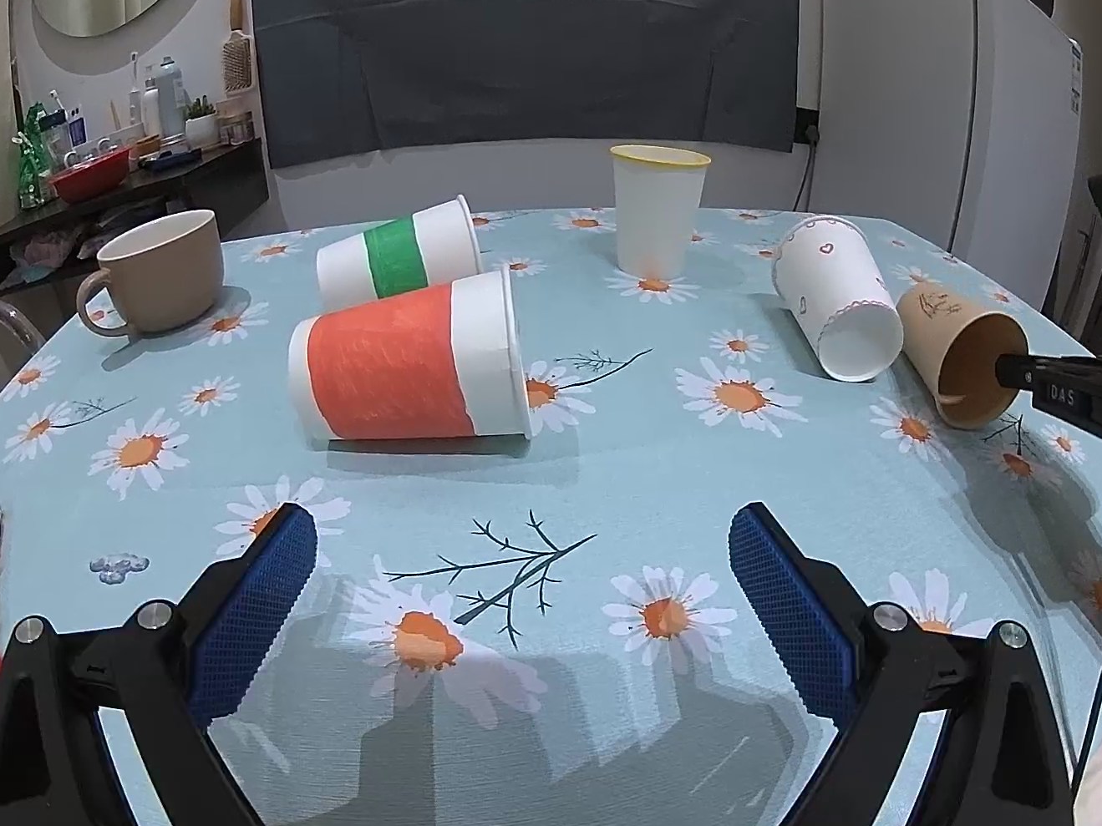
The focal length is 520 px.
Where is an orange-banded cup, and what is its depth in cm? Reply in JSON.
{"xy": [430, 360], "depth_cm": 17.7}
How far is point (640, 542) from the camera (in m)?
0.169
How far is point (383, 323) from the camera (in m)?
0.184
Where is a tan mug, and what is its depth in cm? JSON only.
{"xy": [161, 273], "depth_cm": 27.8}
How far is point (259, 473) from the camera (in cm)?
19.7
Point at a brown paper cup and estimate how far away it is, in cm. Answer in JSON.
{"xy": [960, 326], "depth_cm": 19.6}
